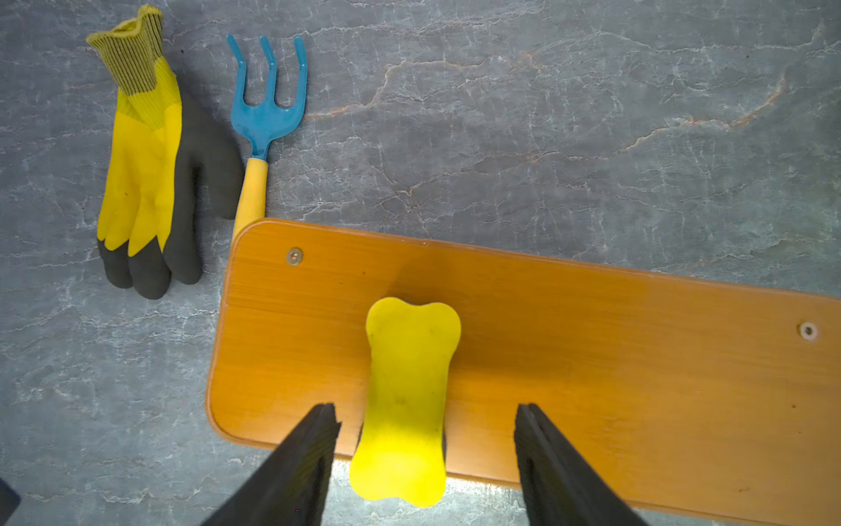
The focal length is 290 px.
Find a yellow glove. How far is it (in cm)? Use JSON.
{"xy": [171, 141], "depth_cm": 26.3}
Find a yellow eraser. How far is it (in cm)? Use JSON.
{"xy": [398, 468], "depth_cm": 11.3}
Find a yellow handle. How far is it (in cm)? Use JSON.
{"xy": [252, 198], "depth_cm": 27.3}
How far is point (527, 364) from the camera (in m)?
0.136
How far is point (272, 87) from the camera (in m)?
0.299
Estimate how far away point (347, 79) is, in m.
0.303
